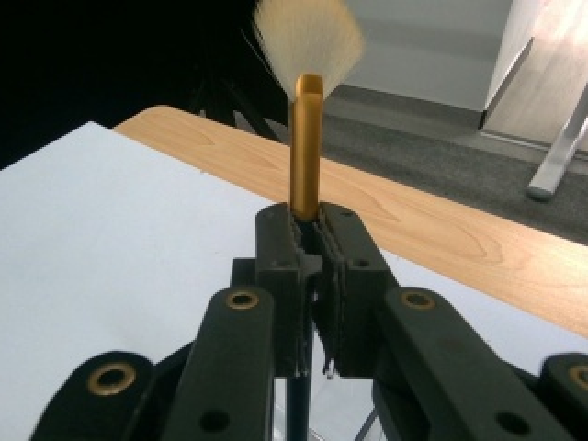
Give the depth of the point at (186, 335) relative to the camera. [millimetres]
The camera is 252 millimetres from the point at (186, 335).
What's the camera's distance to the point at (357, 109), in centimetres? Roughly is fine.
It's roughly 174 centimetres from the lens.
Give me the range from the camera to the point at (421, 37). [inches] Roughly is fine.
Estimated at 58 inches.
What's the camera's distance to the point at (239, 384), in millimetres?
Roughly 52 millimetres.
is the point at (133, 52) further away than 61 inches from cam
Nope.
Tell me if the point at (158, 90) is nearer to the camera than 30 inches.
Nope.
